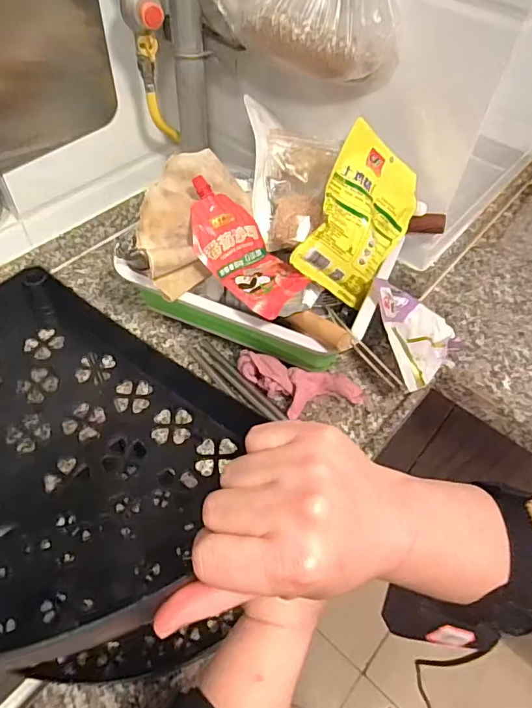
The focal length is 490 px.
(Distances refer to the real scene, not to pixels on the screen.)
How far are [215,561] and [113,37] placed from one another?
2.478 feet

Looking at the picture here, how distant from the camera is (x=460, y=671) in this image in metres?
1.22

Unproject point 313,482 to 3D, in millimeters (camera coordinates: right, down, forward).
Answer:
(21, 56, 211)

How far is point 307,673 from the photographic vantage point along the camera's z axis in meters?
1.20

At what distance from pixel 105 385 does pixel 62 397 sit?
0.03 m

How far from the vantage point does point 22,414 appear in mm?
329

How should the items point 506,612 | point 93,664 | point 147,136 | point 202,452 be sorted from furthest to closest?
point 147,136 > point 93,664 > point 202,452 > point 506,612

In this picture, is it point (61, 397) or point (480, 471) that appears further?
point (480, 471)

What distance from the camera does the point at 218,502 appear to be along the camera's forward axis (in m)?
0.22

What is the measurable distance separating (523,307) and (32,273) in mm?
784

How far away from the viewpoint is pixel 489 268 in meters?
0.90

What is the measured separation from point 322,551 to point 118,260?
0.56m

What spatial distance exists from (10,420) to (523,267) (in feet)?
2.98

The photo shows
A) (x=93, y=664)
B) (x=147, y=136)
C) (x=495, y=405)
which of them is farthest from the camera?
(x=147, y=136)

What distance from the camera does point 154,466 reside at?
0.31 metres

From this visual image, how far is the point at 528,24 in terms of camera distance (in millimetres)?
531

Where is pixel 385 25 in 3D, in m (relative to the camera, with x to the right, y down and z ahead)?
(0.135, -0.370, 0.546)

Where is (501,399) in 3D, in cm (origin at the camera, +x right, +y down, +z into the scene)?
(34.7, 6.7, 71.6)

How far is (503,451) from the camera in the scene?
0.86m

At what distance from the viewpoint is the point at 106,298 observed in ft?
2.57

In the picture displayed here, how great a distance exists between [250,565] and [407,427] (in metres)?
0.76

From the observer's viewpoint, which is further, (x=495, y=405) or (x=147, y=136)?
(x=147, y=136)
